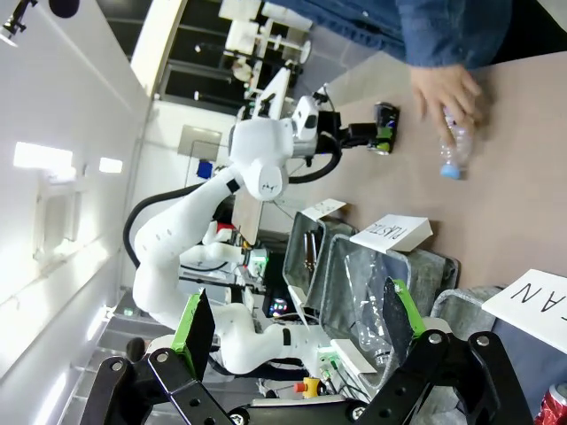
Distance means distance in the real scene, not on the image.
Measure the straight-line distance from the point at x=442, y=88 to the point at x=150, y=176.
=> roughly 485.2 cm
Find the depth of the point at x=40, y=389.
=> roughly 199.2 cm
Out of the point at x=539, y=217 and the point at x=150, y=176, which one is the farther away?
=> the point at x=150, y=176
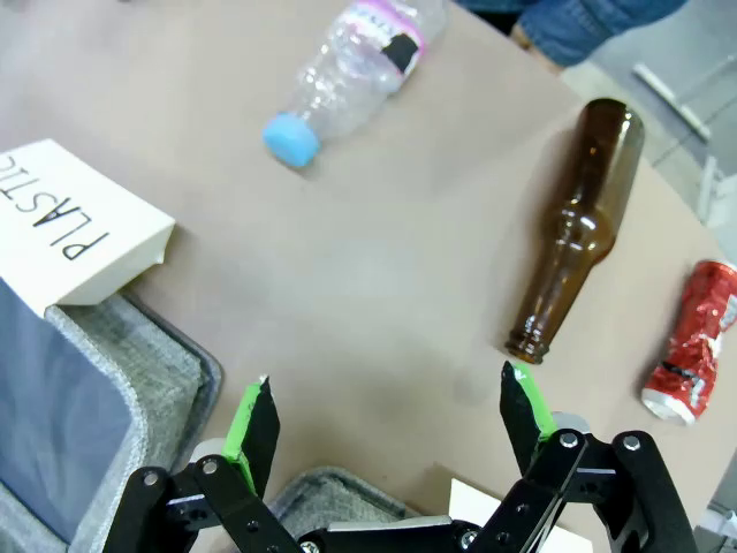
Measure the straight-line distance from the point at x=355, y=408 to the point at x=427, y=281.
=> roughly 8.8 cm
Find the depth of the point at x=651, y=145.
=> roughly 129.3 cm
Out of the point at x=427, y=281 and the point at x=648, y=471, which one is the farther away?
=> the point at x=427, y=281
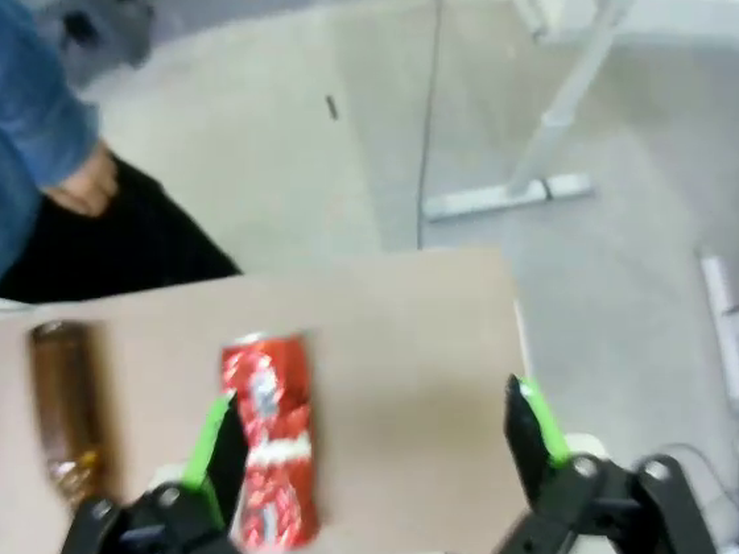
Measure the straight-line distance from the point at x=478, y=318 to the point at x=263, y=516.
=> roughly 18.9 cm
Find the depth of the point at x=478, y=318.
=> roughly 31.8 cm
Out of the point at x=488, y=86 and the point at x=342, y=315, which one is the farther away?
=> the point at x=488, y=86
